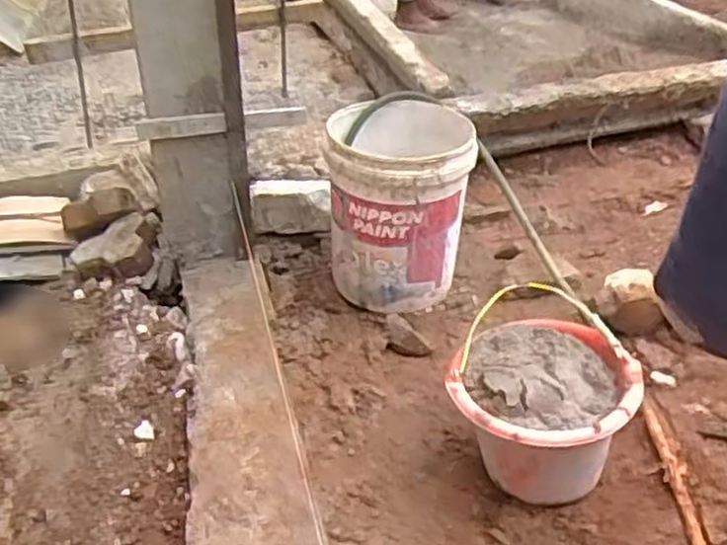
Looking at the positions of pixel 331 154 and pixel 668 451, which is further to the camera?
pixel 331 154

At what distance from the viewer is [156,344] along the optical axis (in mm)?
1485

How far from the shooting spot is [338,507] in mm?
1149

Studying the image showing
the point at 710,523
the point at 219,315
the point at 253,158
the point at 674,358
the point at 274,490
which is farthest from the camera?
the point at 253,158

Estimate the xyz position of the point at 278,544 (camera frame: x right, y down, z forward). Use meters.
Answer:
(-0.124, 0.395, 1.098)

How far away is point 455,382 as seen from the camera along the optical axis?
44.23 inches

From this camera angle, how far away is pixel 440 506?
1155 millimetres

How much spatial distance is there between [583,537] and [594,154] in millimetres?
1146

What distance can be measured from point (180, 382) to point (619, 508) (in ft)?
2.60

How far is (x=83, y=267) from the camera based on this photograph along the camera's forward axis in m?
1.65

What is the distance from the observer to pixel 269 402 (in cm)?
132.8

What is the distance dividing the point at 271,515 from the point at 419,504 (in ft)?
0.74

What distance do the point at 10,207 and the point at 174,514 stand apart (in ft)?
3.29

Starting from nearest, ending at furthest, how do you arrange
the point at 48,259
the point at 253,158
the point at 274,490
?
the point at 274,490
the point at 48,259
the point at 253,158

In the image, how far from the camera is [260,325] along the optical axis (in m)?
1.49

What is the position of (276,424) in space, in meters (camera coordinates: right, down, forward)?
(-0.149, 0.258, 1.288)

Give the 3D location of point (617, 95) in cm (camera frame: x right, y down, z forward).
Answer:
(66.0, -46.0, 196.2)

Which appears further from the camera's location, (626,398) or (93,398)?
(93,398)

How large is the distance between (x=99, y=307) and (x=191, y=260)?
0.21 m

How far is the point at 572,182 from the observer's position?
75.01 inches

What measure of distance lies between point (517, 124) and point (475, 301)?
593 millimetres

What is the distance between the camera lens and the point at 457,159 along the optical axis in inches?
54.01

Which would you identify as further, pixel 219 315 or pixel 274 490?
pixel 219 315
